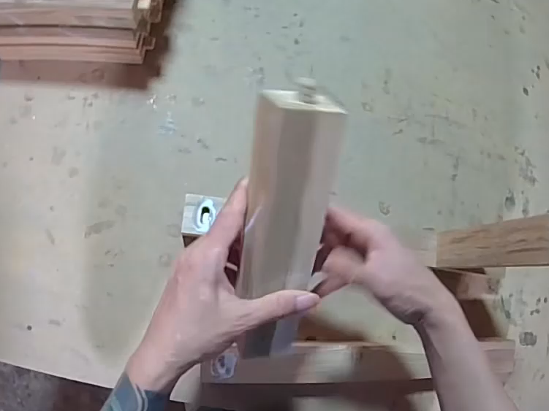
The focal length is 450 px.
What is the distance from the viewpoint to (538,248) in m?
0.37

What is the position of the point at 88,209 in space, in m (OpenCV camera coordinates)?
(-0.234, 0.001, 0.536)

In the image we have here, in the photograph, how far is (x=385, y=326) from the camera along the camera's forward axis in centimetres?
57.9

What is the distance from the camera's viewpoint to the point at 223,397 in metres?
0.53

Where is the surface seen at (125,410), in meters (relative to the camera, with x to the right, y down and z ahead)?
(-0.108, 0.152, 0.296)

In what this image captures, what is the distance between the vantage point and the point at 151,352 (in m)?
0.30

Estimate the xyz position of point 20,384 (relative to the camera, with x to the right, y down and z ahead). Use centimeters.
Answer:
(-81.8, 57.8, 121.0)

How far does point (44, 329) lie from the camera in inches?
19.86

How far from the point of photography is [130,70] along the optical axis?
571 millimetres

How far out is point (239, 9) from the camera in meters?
0.61

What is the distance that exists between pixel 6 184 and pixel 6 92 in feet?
0.46

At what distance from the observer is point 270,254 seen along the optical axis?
0.32m

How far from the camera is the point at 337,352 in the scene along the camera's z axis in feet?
1.70

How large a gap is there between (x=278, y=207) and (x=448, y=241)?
318 mm
